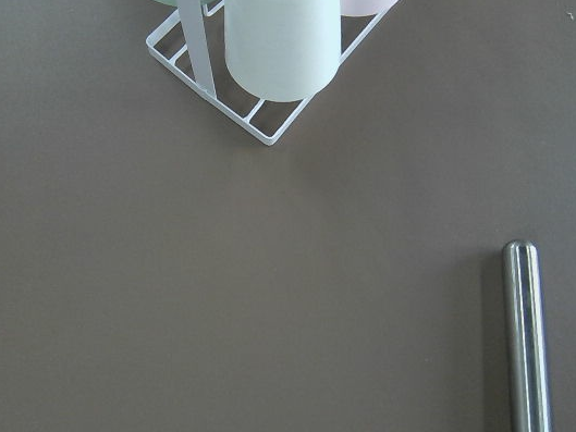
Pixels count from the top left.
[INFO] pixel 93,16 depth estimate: 0.421 m.
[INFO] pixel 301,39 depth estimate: 0.278 m.
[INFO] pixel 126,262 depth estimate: 0.375 m.
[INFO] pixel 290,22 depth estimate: 0.266 m.
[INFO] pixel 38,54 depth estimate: 0.410 m.
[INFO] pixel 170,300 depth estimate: 0.370 m.
